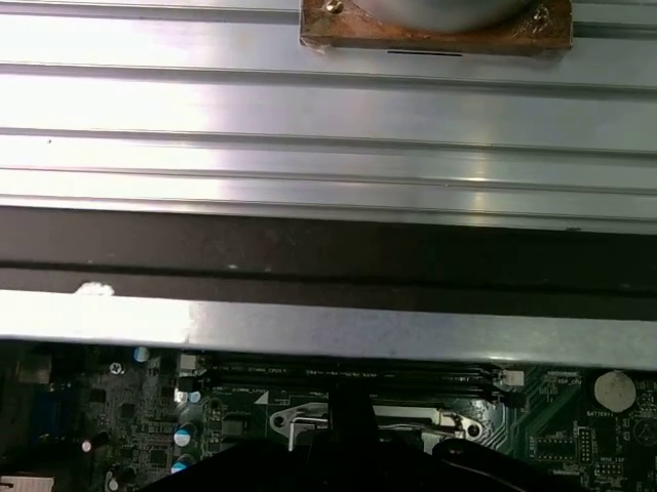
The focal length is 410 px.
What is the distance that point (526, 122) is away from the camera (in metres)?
0.239

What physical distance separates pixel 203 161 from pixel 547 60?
21.3 centimetres

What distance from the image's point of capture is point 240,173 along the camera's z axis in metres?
0.240

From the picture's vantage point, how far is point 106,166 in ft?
0.789

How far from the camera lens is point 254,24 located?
0.792 feet

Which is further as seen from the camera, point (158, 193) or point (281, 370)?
point (158, 193)

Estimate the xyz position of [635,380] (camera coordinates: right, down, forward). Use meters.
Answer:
(0.152, 0.064, 0.198)

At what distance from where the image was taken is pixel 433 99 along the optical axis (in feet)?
0.787

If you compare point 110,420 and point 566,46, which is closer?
point 110,420

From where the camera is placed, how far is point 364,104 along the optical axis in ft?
0.786

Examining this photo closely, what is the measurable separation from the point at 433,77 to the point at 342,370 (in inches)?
6.91

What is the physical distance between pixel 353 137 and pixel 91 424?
0.671 feet

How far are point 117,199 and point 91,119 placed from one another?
0.050m

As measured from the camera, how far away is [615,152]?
23.7 centimetres

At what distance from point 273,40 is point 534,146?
0.167m

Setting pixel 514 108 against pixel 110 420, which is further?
pixel 514 108

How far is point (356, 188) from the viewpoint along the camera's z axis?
240mm

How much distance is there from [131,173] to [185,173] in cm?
3.2

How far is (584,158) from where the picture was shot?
239mm

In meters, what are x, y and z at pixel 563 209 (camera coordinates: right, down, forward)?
(0.139, -0.024, 0.238)

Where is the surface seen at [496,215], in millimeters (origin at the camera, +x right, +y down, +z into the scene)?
(100, -20, 239)
